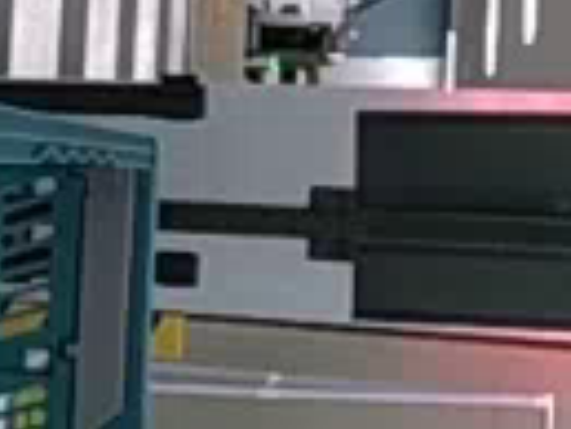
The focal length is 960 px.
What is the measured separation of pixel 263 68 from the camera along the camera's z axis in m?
6.033

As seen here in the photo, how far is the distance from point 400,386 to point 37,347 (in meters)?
1.569

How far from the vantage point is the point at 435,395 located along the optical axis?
6.762 ft

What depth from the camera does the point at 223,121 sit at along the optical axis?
227.3 cm

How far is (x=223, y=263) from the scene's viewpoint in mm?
2267

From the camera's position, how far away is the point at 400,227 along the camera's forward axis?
1.451 m

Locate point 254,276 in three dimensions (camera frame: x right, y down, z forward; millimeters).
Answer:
(-80, 142, 2263)

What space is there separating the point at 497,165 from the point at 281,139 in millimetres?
841

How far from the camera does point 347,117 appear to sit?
226.9cm

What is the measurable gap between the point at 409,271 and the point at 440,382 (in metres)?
0.769

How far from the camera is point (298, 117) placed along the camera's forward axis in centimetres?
227.1

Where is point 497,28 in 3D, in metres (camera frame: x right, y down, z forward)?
(1.357, -1.225, 6.493)

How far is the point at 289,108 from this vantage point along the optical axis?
7.452 ft

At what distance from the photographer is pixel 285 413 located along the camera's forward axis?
7.361 ft

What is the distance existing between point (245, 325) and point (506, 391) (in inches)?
23.07

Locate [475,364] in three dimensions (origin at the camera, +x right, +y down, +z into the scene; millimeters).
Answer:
(405, 327, 2210)

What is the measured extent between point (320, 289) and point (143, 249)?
1730 millimetres

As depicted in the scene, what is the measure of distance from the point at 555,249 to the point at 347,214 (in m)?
0.296
